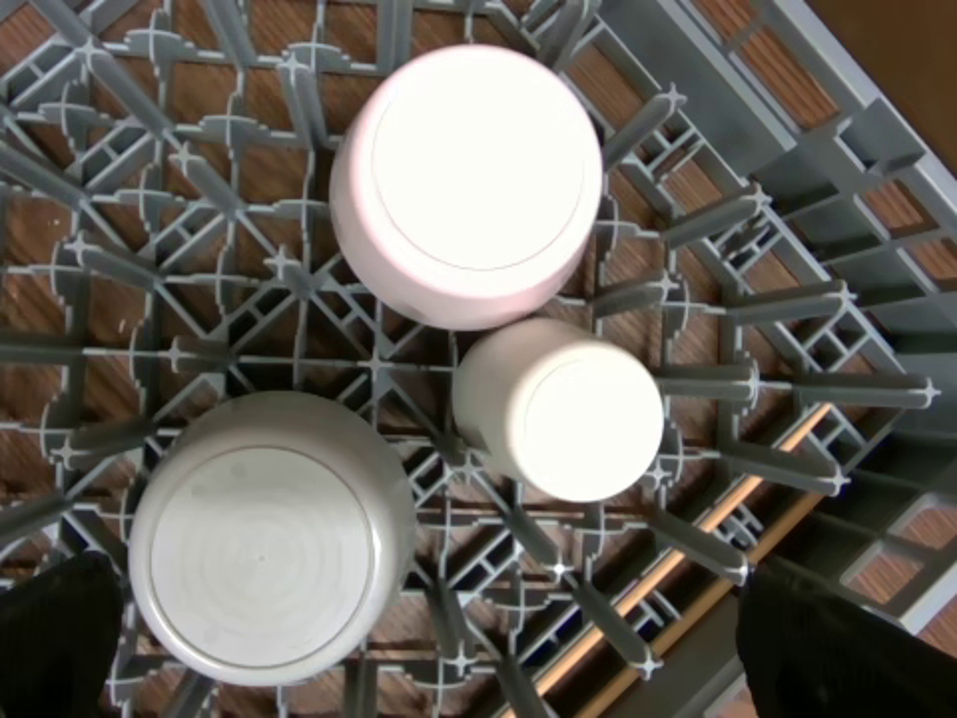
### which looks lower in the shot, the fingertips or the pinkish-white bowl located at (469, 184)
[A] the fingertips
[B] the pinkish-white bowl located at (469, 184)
A

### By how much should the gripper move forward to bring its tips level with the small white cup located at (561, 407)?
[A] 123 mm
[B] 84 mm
A

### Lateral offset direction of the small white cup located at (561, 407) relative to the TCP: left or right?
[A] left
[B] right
B

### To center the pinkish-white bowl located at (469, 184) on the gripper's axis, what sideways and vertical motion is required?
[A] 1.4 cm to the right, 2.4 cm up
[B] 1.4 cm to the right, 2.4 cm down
A

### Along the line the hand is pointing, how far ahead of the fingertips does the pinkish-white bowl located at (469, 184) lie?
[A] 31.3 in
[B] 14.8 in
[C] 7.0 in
C

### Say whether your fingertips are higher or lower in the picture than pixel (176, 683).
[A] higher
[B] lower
A

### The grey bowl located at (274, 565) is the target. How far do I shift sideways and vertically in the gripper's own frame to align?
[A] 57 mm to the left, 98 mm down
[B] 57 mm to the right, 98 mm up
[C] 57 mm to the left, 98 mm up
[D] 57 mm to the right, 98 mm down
A

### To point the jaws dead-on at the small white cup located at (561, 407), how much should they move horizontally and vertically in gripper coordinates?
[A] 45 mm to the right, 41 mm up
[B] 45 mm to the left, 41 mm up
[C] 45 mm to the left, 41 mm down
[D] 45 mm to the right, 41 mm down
D

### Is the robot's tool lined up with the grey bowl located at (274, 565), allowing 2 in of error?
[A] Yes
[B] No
B

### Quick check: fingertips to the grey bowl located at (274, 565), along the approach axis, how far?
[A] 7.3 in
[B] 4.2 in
B

